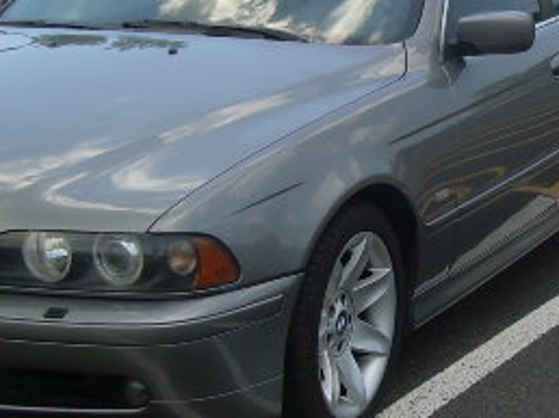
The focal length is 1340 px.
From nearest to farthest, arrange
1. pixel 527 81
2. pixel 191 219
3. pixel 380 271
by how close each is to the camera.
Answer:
pixel 191 219
pixel 380 271
pixel 527 81

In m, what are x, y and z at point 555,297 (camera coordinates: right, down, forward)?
(1.10, 0.36, 5.34)

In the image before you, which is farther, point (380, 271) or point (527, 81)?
point (527, 81)

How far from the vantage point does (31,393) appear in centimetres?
341

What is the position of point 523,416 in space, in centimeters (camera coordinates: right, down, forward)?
(75, 64, 413)

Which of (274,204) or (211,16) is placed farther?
(211,16)

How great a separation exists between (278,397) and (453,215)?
1.07 meters

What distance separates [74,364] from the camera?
330cm

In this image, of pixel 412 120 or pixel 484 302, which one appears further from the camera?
pixel 484 302

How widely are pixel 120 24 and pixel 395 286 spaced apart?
53.9 inches

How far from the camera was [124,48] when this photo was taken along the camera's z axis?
4.32 m

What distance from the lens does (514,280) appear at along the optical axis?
559 cm

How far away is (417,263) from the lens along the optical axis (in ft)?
13.6

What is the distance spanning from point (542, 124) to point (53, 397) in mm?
2356

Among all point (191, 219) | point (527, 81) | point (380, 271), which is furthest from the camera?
point (527, 81)

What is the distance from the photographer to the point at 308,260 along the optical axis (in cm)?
355

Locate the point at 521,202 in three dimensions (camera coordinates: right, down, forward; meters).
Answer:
(0.89, -0.02, 4.90)

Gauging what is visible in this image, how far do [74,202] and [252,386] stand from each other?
65 centimetres

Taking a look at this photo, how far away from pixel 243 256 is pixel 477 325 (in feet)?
6.09

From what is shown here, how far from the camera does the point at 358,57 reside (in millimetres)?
4224

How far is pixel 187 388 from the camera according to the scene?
3.35 meters

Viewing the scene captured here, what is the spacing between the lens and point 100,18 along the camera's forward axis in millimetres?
4707

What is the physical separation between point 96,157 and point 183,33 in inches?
42.2
